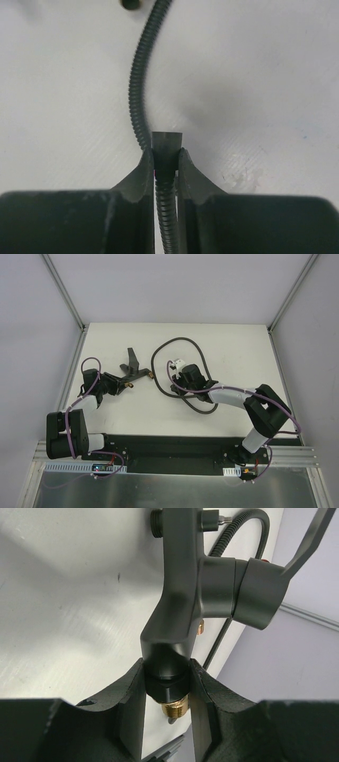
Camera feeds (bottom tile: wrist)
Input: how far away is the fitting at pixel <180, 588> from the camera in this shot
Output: about 13.5 centimeters
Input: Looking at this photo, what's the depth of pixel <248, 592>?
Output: about 13.8 centimeters
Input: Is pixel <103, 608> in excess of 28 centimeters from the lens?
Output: nope
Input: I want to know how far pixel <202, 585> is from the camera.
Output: about 14.2 centimeters
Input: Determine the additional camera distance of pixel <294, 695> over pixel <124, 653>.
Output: about 61.7 centimeters
